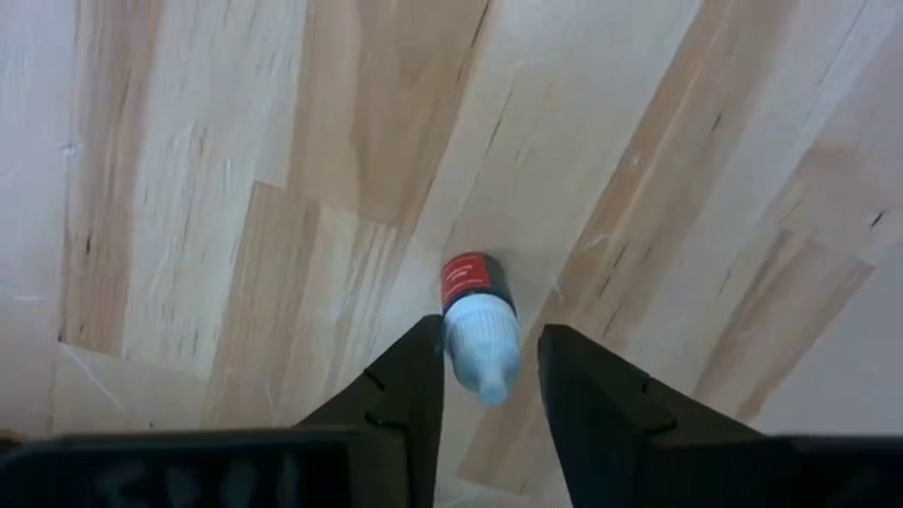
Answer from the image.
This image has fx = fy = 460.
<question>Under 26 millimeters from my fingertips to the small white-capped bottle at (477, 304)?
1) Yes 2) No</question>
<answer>1</answer>
